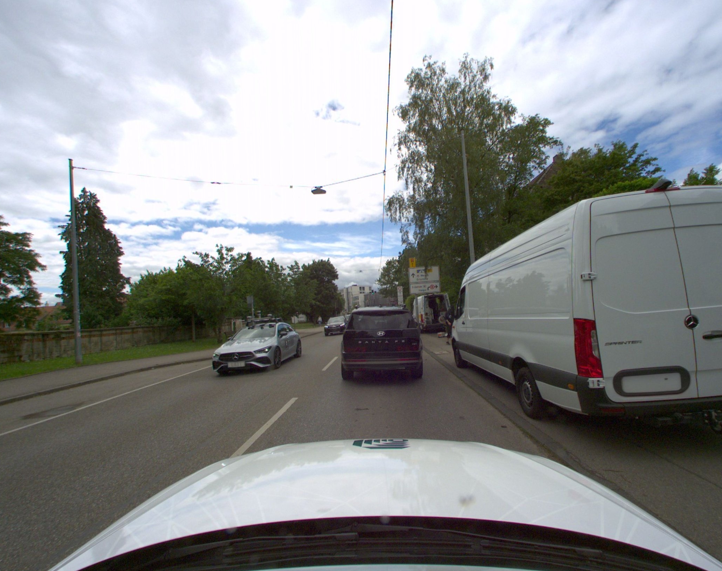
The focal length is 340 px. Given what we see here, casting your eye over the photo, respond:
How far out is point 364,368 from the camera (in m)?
7.08

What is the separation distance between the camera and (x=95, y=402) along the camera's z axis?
7.67m

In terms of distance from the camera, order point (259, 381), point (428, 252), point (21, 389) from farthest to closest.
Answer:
point (428, 252)
point (21, 389)
point (259, 381)

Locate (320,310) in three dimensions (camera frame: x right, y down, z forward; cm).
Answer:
(-688, 433, 5831)

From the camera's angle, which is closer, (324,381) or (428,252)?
(324,381)

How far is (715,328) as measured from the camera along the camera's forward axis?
3.08m

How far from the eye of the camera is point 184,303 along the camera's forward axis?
2381 cm

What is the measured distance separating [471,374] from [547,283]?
430cm

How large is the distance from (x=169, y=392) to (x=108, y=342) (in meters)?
16.1

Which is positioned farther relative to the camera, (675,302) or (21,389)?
(21,389)

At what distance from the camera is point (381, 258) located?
2898cm

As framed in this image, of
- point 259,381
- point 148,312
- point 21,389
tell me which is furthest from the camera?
point 148,312

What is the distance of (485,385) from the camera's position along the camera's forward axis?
6442 millimetres

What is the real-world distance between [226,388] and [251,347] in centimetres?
256

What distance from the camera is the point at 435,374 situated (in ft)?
26.5

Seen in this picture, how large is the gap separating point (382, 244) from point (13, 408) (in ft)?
61.5

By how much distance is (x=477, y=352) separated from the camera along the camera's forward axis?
6846 mm

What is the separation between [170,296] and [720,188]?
26012 millimetres

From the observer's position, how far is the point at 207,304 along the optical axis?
21.6 meters

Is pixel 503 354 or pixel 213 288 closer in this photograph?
pixel 503 354

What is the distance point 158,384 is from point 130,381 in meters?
1.69

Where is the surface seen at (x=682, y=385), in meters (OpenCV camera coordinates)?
(3.09, 0.95, 3.05)

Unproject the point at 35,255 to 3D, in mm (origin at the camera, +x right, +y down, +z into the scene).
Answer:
(-39887, -3465, 43894)
